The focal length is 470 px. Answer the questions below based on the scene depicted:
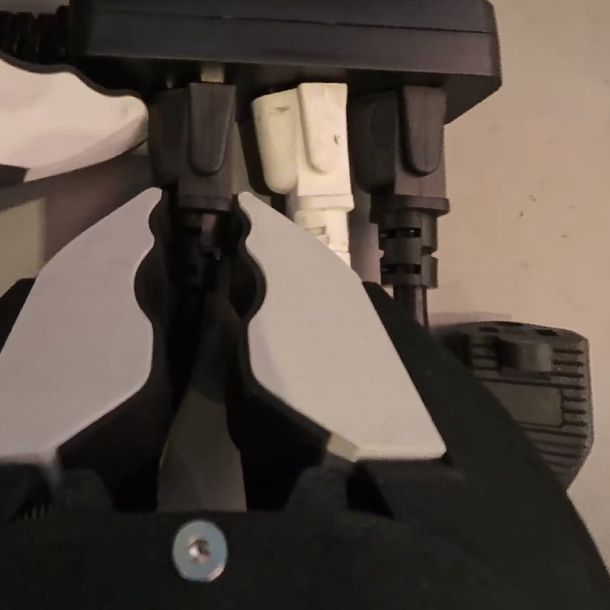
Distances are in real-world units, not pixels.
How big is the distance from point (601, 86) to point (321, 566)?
0.636 feet

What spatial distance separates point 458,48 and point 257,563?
126mm

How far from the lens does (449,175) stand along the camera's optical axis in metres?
0.165

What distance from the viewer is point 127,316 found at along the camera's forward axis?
0.272ft

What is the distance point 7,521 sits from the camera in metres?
0.055

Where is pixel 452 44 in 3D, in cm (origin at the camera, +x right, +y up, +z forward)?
(3.8, 6.9, 12.4)

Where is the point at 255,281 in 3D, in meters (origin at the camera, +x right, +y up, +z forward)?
(-0.011, 0.005, 0.097)

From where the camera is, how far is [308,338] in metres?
0.086

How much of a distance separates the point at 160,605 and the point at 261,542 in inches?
0.47

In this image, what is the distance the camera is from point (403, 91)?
12.6 centimetres

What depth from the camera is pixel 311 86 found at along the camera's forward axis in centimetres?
12.0

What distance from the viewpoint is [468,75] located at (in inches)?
4.93

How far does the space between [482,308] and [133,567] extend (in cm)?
13.8

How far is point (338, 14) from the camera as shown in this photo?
11.5 cm

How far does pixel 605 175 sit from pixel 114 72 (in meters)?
0.166

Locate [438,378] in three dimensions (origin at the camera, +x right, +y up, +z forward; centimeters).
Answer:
(2.0, -1.1, 8.3)

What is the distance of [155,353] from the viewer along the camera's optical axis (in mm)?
78
